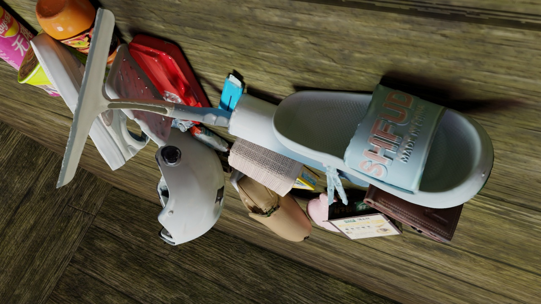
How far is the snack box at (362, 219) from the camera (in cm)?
75.1
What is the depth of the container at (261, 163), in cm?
63.2
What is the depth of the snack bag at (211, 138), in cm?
79.4
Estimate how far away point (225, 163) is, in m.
0.871
